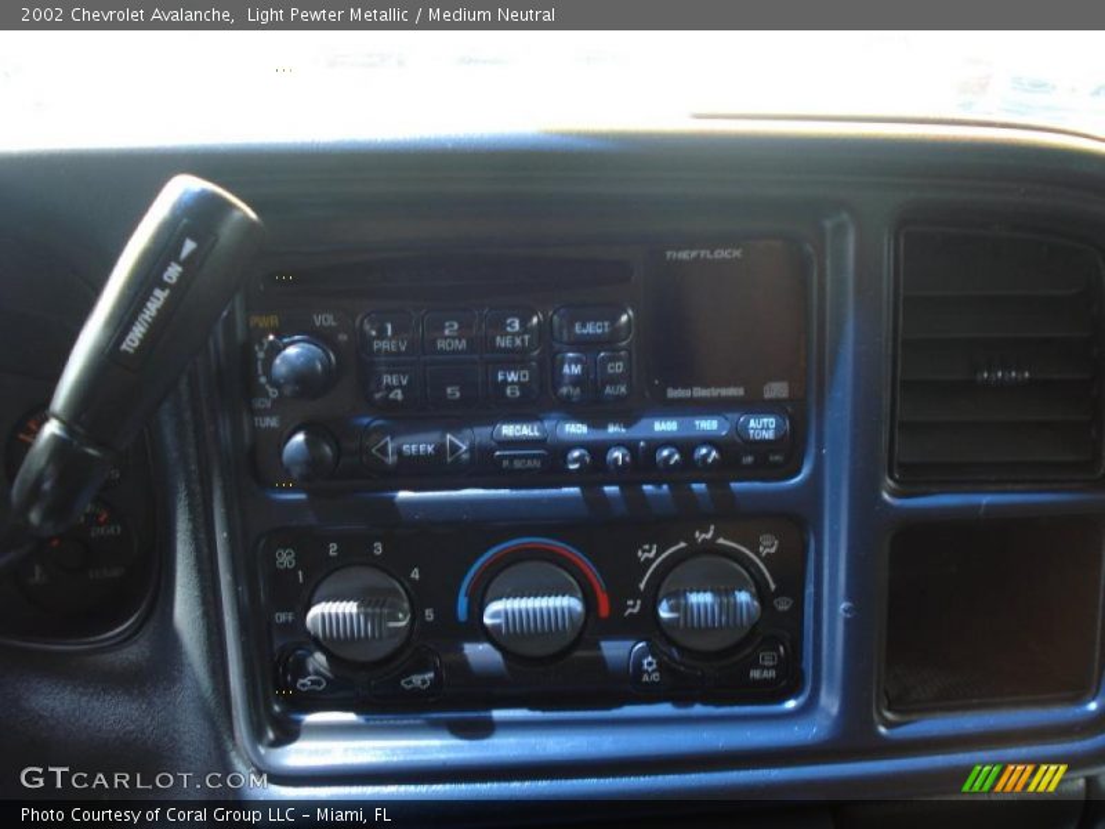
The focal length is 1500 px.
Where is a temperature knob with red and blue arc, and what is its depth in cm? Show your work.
Pixel: (532, 596)
Opposite edges: (457, 596), (608, 597)
Apparent size = sqrt((608 - 457)^2 + (597 - 596)^2) = 151 px
True size ≈ 5.4 cm
Distance from the camera = focal length * true size / apparent size = 1500 * 5.4 / 151 = 53.6 cm
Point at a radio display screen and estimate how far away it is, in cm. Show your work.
Pixel: (727, 322)
Opposite edges: (645, 366), (808, 281)
Apparent size = sqrt((808 - 645)^2 + (366 - 281)^2) = 184 px
True size ≈ 6.5 cm
Distance from the camera = focal length * true size / apparent size = 1500 * 6.5 / 184 = 53.0 cm
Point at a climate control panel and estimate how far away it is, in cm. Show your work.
Pixel: (533, 616)
Opposite edges: (264, 621), (799, 608)
Apparent size = sqrt((799 - 264)^2 + (621 - 608)^2) = 535 px
True size ≈ 19.4 cm
Distance from the camera = focal length * true size / apparent size = 1500 * 19.4 / 535 = 54.4 cm
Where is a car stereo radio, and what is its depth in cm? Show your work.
Pixel: (531, 368)
Opposite edges: (249, 380), (804, 355)
Apparent size = sqrt((804 - 249)^2 + (380 - 355)^2) = 556 px
True size ≈ 19.4 cm
Distance from the camera = focal length * true size / apparent size = 1500 * 19.4 / 556 = 52.3 cm
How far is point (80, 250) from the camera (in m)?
0.519
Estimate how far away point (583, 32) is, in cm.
53.3
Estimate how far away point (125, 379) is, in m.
0.474
